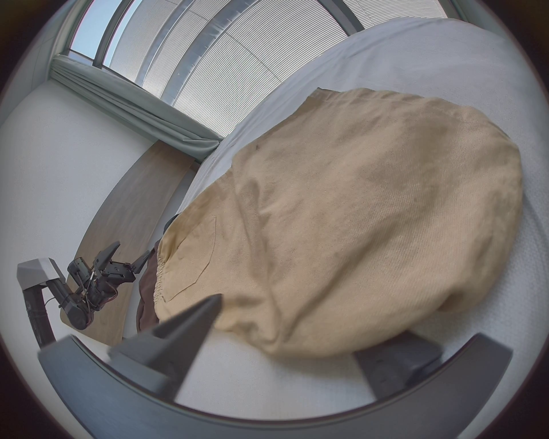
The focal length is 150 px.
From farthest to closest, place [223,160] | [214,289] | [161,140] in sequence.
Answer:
1. [161,140]
2. [223,160]
3. [214,289]

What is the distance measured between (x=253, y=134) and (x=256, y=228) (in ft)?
1.151

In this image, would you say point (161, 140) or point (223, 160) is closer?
point (223, 160)

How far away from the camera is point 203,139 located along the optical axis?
105.4cm

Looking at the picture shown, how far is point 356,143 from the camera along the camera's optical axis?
0.282ft

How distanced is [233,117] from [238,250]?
1.242 metres

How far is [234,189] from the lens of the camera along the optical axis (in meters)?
0.218

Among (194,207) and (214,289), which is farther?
(194,207)

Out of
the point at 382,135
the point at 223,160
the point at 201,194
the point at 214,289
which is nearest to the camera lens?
the point at 382,135

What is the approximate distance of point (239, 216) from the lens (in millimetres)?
173

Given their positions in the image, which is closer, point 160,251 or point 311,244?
point 311,244

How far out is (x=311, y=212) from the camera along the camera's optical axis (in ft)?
0.269

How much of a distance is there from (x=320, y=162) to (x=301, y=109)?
0.140 metres

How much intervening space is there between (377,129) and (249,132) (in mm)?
419

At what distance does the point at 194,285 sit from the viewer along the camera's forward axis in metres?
0.153

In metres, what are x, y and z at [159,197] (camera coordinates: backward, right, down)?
(-0.884, -0.805, -0.158)

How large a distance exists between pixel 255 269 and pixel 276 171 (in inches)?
3.62

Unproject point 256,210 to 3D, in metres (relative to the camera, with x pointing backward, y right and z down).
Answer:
(-0.128, -0.015, -0.009)

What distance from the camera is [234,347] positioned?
0.102 m

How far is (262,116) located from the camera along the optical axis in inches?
17.39

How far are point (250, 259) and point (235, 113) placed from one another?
125.0 cm

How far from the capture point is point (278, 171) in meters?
0.140

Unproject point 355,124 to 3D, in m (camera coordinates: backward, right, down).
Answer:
(-0.096, 0.065, -0.076)
